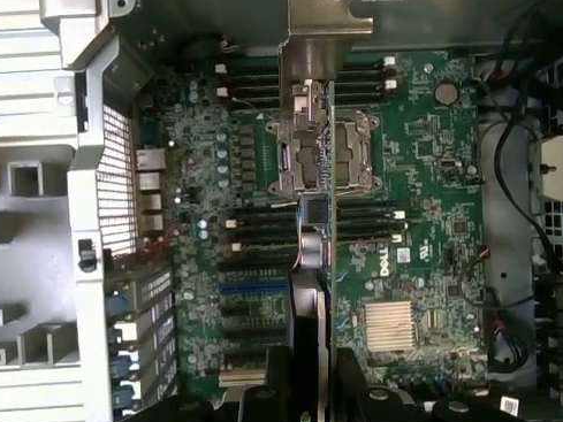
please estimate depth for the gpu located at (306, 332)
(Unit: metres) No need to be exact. About 0.15 m from the camera.
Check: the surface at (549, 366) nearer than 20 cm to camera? No
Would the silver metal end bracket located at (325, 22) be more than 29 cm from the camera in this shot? No
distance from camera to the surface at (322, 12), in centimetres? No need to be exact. Close to 15 cm.
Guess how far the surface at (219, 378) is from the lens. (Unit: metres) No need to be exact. About 0.40 m from the camera.
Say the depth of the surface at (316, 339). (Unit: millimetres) Roughly 153 mm.
